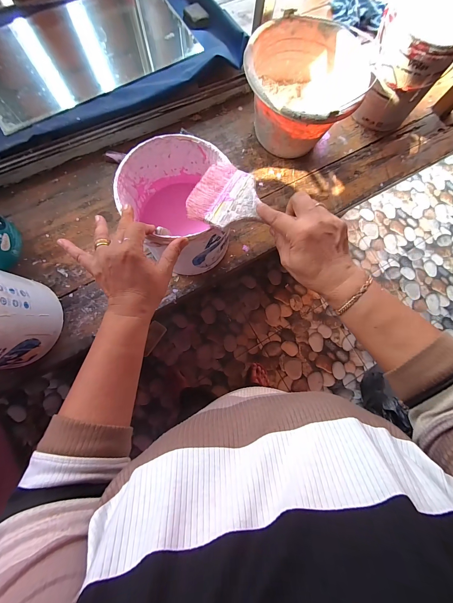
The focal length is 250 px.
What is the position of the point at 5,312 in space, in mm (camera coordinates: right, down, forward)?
(-310, 14, 360)

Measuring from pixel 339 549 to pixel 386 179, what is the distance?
68.6 cm

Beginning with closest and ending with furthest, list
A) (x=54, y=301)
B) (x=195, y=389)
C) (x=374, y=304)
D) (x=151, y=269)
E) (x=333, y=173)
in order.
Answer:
1. (x=374, y=304)
2. (x=151, y=269)
3. (x=54, y=301)
4. (x=333, y=173)
5. (x=195, y=389)

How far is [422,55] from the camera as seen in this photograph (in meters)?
0.436

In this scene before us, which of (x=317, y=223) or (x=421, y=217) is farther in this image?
(x=421, y=217)

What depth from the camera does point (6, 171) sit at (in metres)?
0.504

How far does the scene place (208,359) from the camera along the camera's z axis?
1.153m

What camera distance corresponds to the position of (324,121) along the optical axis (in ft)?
1.427

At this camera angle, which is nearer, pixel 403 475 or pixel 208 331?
pixel 403 475

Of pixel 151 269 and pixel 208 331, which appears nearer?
pixel 151 269

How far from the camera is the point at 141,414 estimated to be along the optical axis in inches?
43.55

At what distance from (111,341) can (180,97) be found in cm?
56.4

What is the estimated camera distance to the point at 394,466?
203 mm

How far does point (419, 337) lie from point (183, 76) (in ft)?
2.200

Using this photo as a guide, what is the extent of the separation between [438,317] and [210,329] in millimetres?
1161

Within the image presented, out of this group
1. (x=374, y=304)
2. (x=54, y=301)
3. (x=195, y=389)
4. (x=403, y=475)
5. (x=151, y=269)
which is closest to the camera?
(x=403, y=475)

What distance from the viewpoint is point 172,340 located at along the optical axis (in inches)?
45.64

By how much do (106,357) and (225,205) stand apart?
0.803 feet

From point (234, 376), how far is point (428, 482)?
977 mm

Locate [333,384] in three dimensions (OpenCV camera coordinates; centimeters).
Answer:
(50.2, 38.3, 116.1)

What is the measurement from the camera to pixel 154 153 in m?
0.397

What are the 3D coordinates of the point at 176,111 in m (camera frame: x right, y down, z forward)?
(-0.114, -0.438, 0.557)

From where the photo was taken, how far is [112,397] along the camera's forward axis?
283 mm
